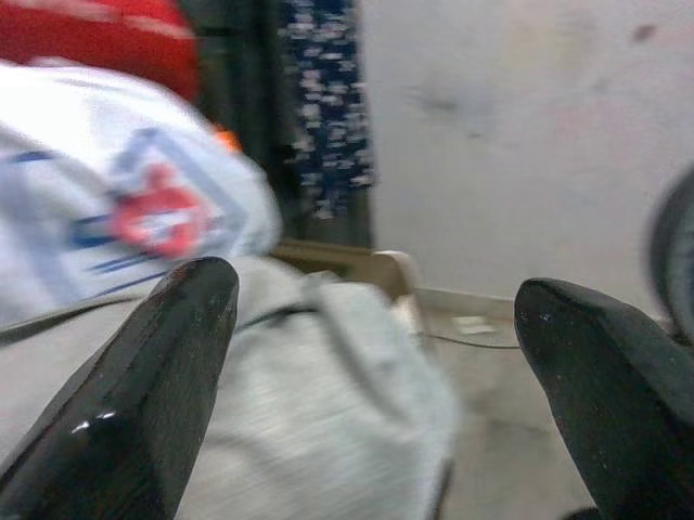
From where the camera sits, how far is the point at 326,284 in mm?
325

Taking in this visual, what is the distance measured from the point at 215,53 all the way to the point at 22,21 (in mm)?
536

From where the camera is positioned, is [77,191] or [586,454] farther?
[77,191]

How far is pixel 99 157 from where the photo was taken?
31.1 cm

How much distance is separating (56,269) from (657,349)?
329 mm

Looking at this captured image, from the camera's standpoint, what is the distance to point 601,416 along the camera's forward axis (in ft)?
0.234

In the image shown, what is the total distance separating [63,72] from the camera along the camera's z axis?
0.358 m

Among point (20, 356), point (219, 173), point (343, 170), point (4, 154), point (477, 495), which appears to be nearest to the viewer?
point (20, 356)

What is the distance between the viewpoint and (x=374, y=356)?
0.300 m

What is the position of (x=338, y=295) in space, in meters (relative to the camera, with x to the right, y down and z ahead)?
(-0.008, 0.027, 0.320)

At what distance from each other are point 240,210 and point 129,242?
4.86 inches

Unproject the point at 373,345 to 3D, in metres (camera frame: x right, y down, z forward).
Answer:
(0.016, 0.061, 0.308)

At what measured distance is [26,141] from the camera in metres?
0.294

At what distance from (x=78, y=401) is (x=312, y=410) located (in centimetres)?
21.0

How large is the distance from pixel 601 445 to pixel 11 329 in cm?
26.8

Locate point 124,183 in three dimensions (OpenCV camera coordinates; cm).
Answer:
(-16.6, -5.5, 32.0)

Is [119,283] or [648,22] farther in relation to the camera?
[648,22]

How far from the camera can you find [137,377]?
0.060 m

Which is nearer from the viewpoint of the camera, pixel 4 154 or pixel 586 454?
pixel 586 454

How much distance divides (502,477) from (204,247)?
89.6 centimetres

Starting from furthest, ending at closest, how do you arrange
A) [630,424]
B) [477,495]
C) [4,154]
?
1. [477,495]
2. [4,154]
3. [630,424]

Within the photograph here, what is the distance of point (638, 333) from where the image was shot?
0.227ft

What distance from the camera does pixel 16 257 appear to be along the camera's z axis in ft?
0.908
